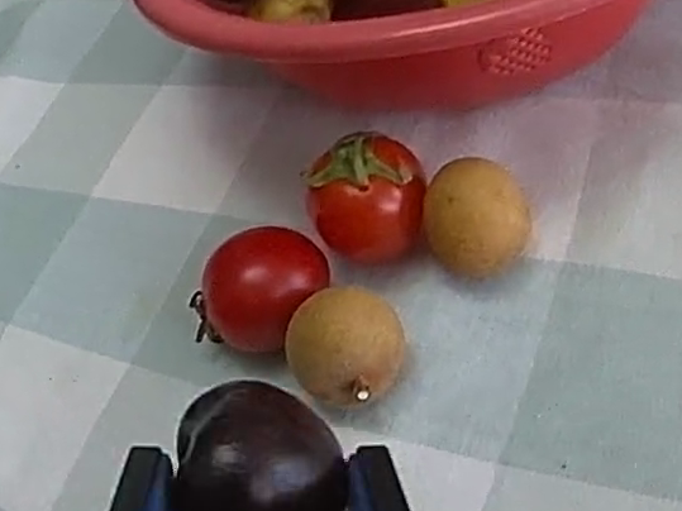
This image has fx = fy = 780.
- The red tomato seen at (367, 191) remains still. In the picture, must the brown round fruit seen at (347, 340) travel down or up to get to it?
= up
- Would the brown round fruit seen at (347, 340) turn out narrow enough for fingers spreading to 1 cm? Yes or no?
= no
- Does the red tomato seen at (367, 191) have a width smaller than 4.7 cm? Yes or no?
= yes
